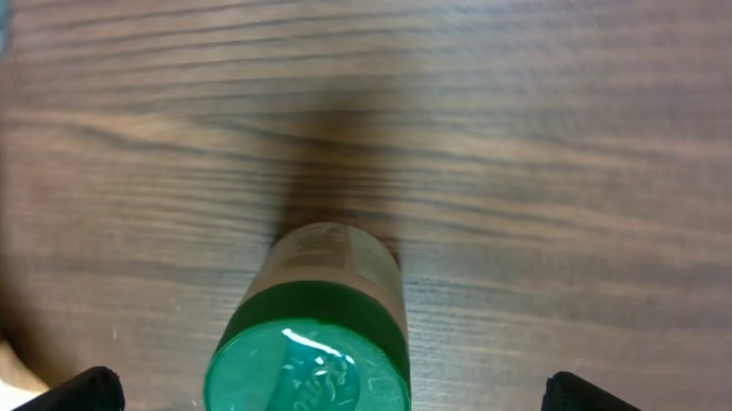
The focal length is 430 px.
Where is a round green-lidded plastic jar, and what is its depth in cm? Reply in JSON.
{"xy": [307, 383], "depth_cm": 12.3}
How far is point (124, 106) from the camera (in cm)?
18.6
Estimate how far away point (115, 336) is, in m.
0.233
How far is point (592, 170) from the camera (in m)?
0.181
